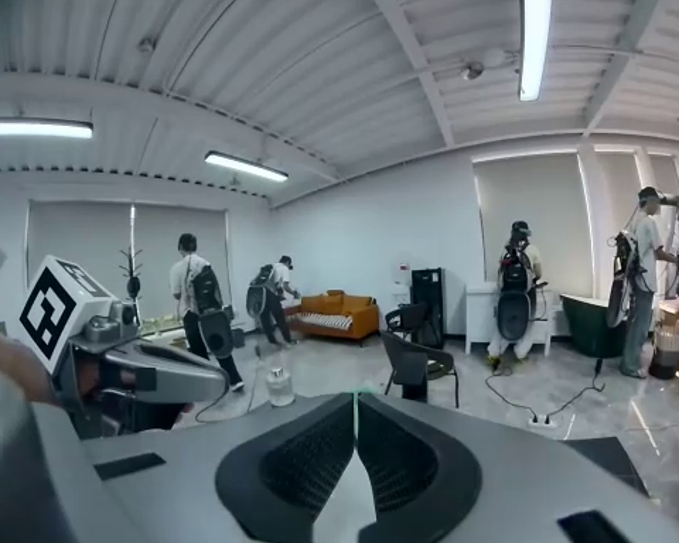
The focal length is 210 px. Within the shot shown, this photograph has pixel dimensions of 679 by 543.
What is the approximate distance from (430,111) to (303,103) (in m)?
1.398

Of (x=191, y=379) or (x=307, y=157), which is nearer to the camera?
(x=191, y=379)

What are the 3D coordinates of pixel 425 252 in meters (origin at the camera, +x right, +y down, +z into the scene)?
(1.217, -0.285, 2.900)

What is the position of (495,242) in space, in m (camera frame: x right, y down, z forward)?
(2.068, -0.421, 2.414)

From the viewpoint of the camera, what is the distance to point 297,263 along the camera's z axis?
424.7 cm

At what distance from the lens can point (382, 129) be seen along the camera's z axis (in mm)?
2422

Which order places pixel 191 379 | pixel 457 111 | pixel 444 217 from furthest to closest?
pixel 444 217, pixel 457 111, pixel 191 379

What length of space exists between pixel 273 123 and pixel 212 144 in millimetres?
908

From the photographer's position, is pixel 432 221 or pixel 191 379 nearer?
pixel 191 379

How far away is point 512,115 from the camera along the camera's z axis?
1.800 metres

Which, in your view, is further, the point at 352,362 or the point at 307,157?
the point at 307,157

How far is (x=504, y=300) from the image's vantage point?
1679 millimetres

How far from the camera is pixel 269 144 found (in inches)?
95.77

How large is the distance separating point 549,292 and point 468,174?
1850 millimetres

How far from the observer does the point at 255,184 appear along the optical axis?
3.782 m

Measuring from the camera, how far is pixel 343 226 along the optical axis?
3.656m

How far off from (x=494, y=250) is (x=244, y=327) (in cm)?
441.4

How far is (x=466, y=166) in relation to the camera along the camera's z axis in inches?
99.83

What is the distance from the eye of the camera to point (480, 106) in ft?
5.919

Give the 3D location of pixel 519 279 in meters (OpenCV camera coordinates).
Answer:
(1.686, 0.048, 1.605)

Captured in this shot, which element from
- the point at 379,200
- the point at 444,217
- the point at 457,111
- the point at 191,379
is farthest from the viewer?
the point at 379,200

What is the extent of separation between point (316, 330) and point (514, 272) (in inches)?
110.70

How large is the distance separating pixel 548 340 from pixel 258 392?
3.131m
